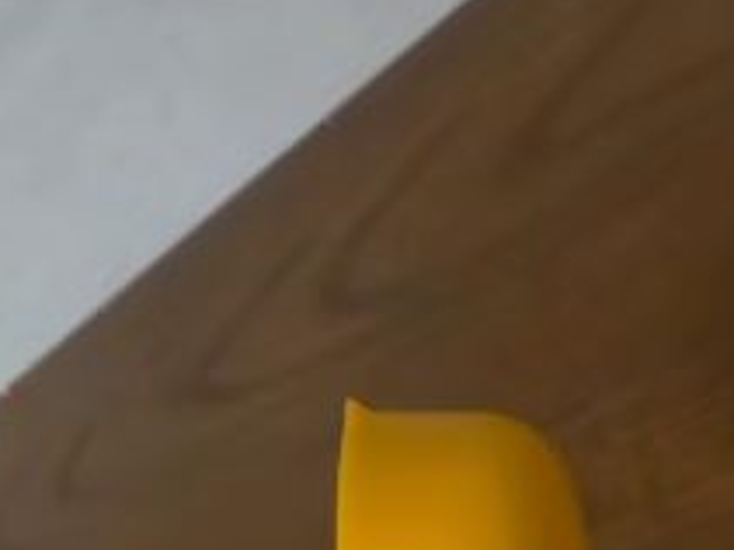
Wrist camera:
Q: Depth to the spot at (137, 523), please.
[1] 51.1 centimeters
[2] 26.5 centimeters
A: 1
Q: What's the spatial distance between the spot at (137, 523) and the spot at (1, 398)?
[1] 32.8 centimeters
[2] 22.5 centimeters
[3] 47.7 centimeters
[4] 69.4 centimeters
A: 2
Q: Which is the far one, the spot at (123, 433) or the spot at (568, 294)?
[1] the spot at (568, 294)
[2] the spot at (123, 433)
A: 2
Q: Work out how far the spot at (60, 50) is from the camera's viewpoint.
[1] 88.2 centimeters
[2] 29.3 centimeters
[3] 50.8 centimeters
A: 3
Q: Under 27 centimeters from the camera, the spot at (203, 193)?
[1] Yes
[2] No
A: 2
